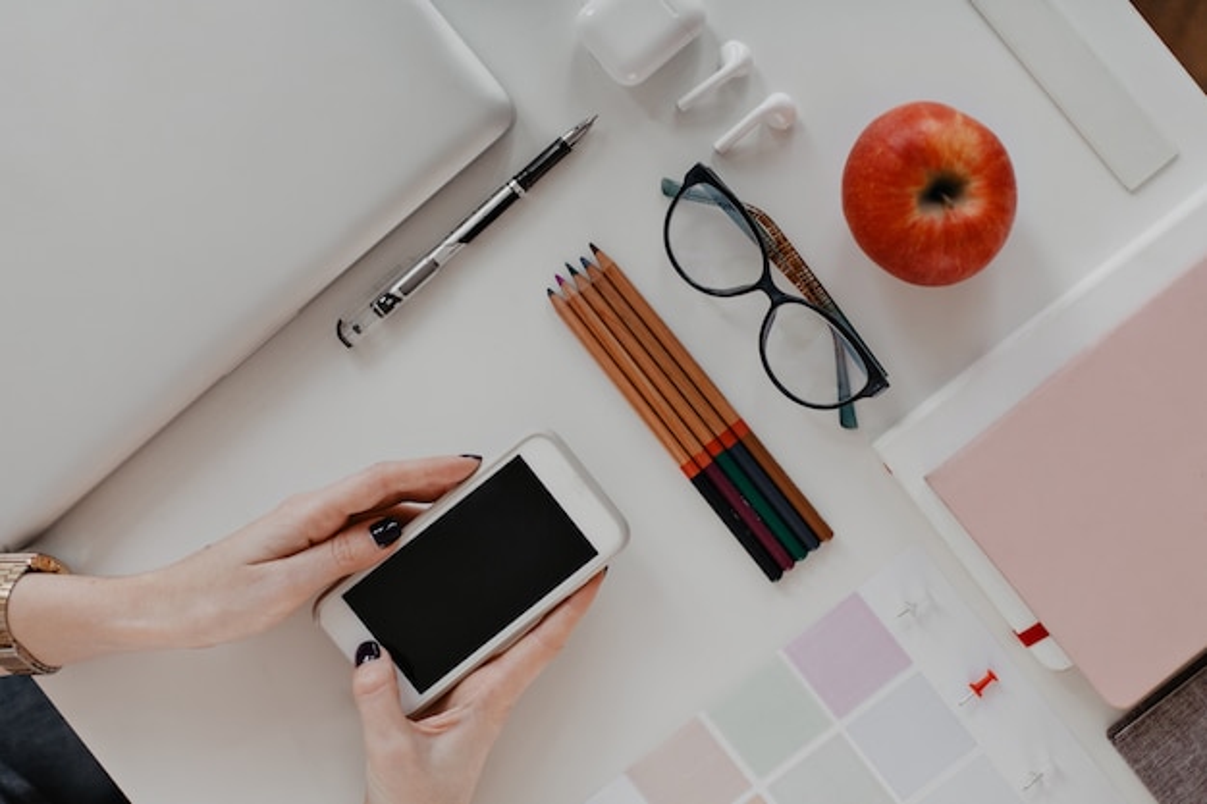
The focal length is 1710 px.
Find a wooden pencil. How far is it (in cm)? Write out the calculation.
Pixel: (714, 394)
Endpoints: (590, 247), (830, 536)
Size in the image = sqrt((830 - 590)^2 + (536 - 247)^2) = 376 px
Actual size ≈ 17.2 cm
Depth = focal length * actual size / size in the image = 1710 * 17.2 / 376 = 78.2 cm
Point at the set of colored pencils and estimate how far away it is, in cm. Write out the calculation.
Pixel: (687, 415)
Endpoints: (571, 268), (803, 558)
Size in the image = sqrt((803 - 571)^2 + (558 - 268)^2) = 371 px
Actual size ≈ 17.0 cm
Depth = focal length * actual size / size in the image = 1710 * 17.0 / 371 = 78.4 cm
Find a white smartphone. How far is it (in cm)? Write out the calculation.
Pixel: (477, 569)
Endpoints: (346, 654), (596, 484)
Size in the image = sqrt((596 - 346)^2 + (654 - 484)^2) = 302 px
Actual size ≈ 13.6 cm
Depth = focal length * actual size / size in the image = 1710 * 13.6 / 302 = 77.0 cm
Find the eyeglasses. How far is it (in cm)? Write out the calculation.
Pixel: (791, 321)
Endpoints: (670, 180), (858, 398)
Size in the image = sqrt((858 - 670)^2 + (398 - 180)^2) = 288 px
Actual size ≈ 13.3 cm
Depth = focal length * actual size / size in the image = 1710 * 13.3 / 288 = 79.0 cm
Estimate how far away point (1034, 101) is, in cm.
78.0
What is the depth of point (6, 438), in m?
0.739
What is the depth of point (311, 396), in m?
0.796
